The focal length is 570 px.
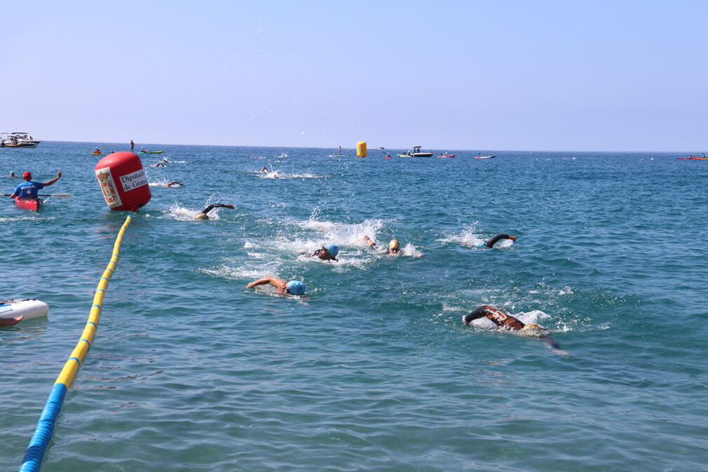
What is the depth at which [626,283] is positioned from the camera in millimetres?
16719

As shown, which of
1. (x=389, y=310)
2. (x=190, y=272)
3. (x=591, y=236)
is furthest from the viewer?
(x=591, y=236)

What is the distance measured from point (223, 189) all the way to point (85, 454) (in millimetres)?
40438

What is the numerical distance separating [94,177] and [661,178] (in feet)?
235

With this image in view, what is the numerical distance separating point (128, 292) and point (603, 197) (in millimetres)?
42919

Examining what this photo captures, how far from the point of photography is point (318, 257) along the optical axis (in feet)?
60.4

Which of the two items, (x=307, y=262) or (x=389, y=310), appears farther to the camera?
(x=307, y=262)

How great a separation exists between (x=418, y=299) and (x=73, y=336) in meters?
7.90

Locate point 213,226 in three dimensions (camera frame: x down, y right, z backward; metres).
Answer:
(-0.43, -6.11, -24.84)

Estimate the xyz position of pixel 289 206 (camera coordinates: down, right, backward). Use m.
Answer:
(-1.77, -3.90, -34.38)

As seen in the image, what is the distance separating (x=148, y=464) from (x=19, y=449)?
62.9 inches

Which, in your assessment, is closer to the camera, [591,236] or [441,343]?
[441,343]

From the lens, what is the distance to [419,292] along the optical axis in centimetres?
1520

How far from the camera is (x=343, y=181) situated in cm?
6228

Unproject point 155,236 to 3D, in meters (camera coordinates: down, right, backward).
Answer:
(0.00, -7.54, -21.69)

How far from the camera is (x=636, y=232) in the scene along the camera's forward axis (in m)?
27.2

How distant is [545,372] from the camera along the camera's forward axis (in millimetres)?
10086

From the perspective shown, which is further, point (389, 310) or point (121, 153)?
point (121, 153)

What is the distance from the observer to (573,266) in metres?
19.0

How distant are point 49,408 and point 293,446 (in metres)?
3.21

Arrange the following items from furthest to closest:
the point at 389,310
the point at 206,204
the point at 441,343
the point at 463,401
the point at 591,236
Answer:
1. the point at 206,204
2. the point at 591,236
3. the point at 389,310
4. the point at 441,343
5. the point at 463,401

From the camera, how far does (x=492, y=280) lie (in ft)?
55.0

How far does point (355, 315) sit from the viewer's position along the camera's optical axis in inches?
515
